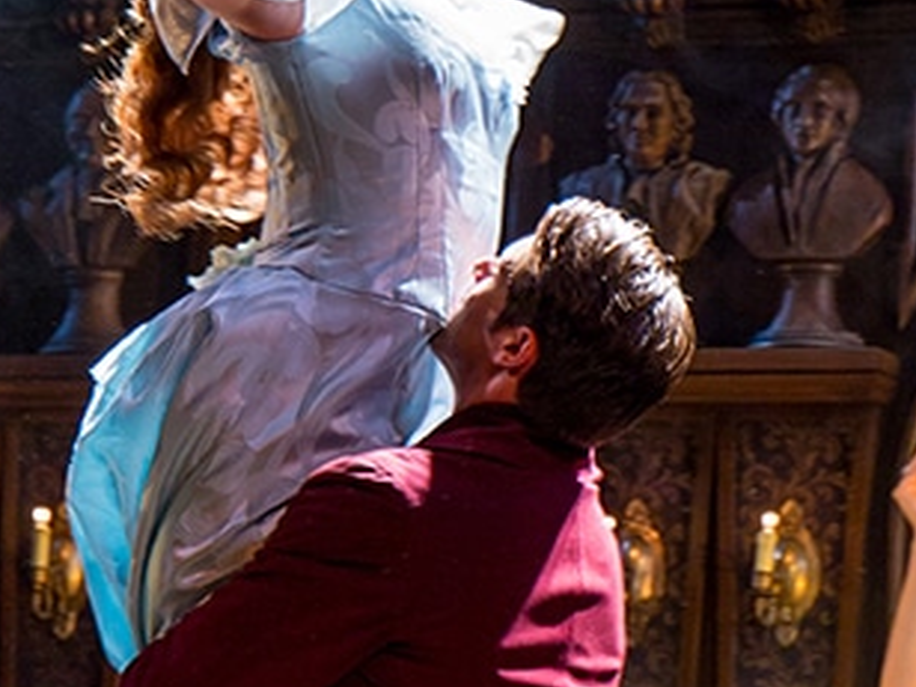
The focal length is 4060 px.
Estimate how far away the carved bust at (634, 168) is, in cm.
618.0
